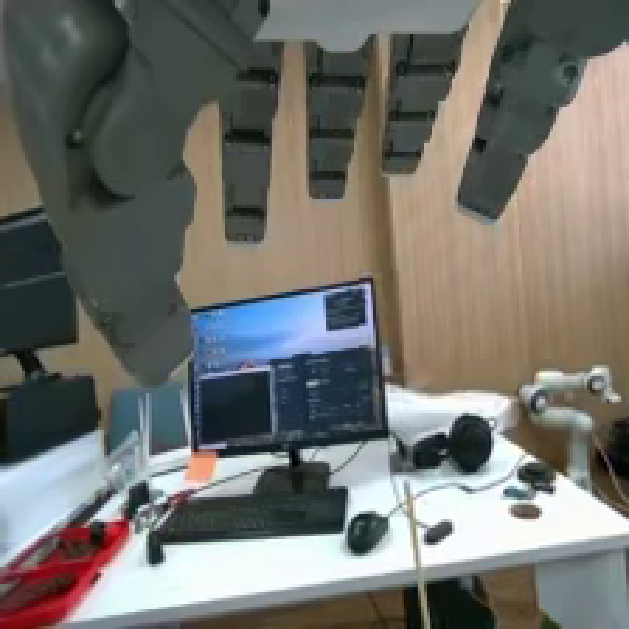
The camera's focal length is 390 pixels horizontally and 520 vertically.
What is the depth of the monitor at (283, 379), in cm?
108.3
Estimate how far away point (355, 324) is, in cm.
103.5
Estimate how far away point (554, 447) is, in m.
2.480
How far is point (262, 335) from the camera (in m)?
1.075
